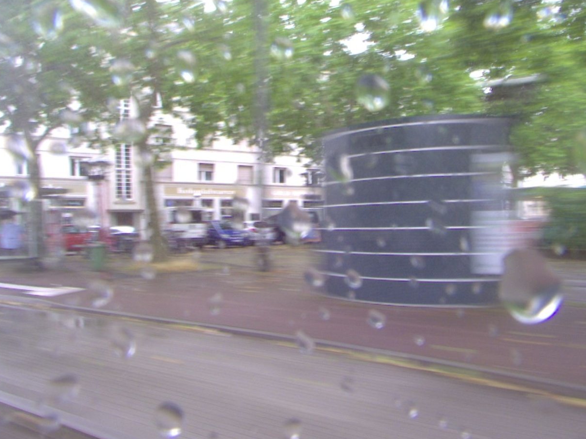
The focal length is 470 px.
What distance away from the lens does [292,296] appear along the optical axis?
28.7 ft

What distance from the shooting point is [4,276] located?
14044 mm

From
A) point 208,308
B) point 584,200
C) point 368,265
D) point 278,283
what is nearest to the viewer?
point 368,265

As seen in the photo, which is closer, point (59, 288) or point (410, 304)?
point (410, 304)

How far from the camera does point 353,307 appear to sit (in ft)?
24.5

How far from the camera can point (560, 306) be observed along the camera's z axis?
23.2 feet

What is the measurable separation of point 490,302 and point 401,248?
146 cm

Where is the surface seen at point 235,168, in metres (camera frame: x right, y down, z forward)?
(-5.33, -4.61, 44.82)

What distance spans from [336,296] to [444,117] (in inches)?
125

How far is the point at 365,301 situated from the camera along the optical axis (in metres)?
7.24

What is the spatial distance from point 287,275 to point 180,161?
32.2 metres

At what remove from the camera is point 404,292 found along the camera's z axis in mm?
6897

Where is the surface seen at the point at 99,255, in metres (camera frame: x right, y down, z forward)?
(-4.73, 0.85, 11.78)

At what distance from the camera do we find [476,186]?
671 cm

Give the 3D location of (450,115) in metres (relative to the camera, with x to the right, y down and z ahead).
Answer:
(2.28, -1.44, 6.80)

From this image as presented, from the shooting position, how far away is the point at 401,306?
698cm

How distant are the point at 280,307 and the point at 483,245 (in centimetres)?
341

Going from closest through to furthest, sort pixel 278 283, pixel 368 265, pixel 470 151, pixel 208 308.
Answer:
pixel 470 151 → pixel 368 265 → pixel 208 308 → pixel 278 283

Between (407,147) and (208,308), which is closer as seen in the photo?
(407,147)

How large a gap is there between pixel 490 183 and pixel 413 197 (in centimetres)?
111

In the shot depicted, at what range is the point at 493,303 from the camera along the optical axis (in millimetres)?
6736

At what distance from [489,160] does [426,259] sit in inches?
64.9

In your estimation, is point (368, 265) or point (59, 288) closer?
point (368, 265)
